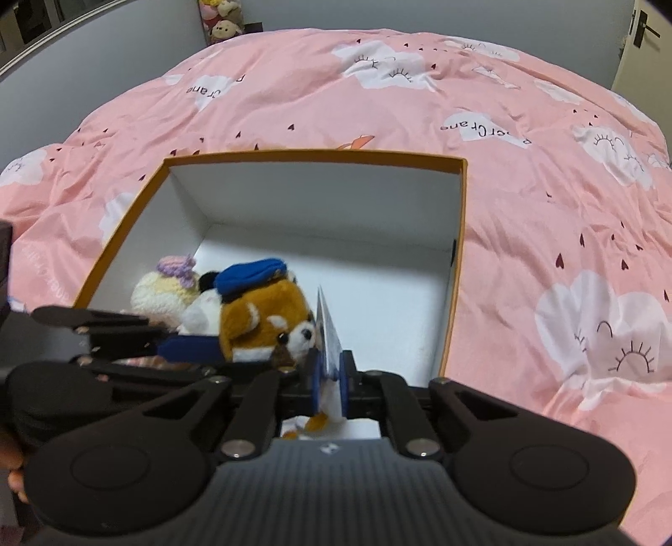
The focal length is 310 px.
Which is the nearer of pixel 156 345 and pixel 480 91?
pixel 156 345

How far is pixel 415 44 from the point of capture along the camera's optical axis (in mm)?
559

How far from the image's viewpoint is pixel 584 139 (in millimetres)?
425

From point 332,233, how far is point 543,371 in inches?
9.35

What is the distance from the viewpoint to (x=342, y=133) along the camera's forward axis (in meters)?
0.424

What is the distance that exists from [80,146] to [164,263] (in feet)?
1.731

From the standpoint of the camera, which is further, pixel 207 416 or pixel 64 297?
pixel 64 297

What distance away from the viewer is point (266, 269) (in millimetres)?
189

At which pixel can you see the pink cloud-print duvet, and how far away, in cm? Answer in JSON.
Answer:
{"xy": [378, 93], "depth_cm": 50.3}

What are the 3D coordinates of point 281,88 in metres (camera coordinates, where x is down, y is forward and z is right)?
(-0.351, 0.488, -0.092)

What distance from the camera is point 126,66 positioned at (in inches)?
40.82

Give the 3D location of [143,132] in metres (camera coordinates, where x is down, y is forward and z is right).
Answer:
(-0.284, 0.469, -0.360)

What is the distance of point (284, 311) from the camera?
0.600 feet

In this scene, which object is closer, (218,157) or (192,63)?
(218,157)

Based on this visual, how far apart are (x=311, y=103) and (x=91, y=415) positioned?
1.758ft

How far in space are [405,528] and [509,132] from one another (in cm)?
56.7

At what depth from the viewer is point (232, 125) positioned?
0.472m

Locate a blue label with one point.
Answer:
(328, 332)

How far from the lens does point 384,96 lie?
498 mm
